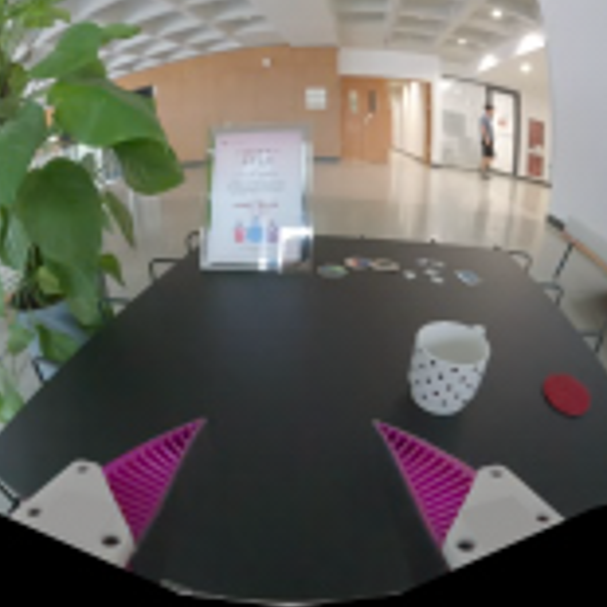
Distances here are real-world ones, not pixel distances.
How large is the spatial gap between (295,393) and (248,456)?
4.30 inches

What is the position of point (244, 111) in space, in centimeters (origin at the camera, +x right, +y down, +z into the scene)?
(-120.3, -403.5, 633.1)

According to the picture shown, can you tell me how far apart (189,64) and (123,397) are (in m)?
8.060

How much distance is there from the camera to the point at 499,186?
5.098 meters

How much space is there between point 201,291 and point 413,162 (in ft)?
22.980

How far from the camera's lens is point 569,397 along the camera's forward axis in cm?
36.2

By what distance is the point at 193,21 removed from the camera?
13.304 feet

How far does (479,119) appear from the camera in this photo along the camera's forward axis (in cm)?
577.5

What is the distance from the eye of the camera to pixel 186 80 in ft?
19.916

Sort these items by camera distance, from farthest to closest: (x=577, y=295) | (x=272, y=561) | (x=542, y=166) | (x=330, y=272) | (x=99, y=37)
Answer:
(x=542, y=166)
(x=577, y=295)
(x=330, y=272)
(x=99, y=37)
(x=272, y=561)

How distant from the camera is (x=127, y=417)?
356mm

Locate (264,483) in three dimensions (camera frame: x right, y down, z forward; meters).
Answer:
(-0.036, 0.172, 0.294)

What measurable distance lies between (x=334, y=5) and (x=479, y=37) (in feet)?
9.223

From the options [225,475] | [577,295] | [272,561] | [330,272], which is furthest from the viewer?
[577,295]

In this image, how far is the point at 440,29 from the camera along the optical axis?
4.286m

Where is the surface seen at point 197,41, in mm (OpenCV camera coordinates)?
(-2071, -5281, 5110)

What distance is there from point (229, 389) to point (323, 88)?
7265mm

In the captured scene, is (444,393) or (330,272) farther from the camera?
(330,272)

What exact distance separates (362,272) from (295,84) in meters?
6.931

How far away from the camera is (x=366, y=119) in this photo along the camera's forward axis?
20.658ft

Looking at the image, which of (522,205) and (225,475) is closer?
(225,475)

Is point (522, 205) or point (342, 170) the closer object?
point (522, 205)

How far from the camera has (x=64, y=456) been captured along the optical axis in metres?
0.284
